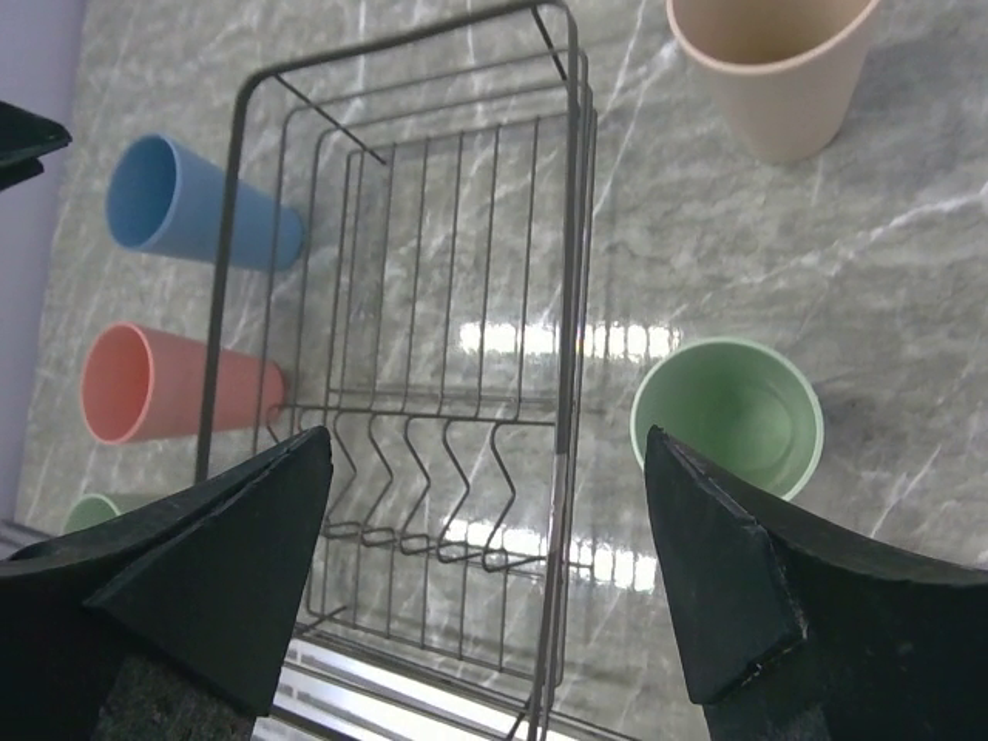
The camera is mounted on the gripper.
In the left-right direction, the blue cup at pixel (156,170) is displaced from the claw by 10.5 inches left.
The approach depth from the fingertips to the blue cup at pixel (156,170) is about 13.0 inches.
Measured sideways from the fingers, the position of the pink cup at pixel (152,378) is 9.2 inches left.
The fingertips would draw even with the pink cup at pixel (152,378) after a forward move of 6.7 inches.
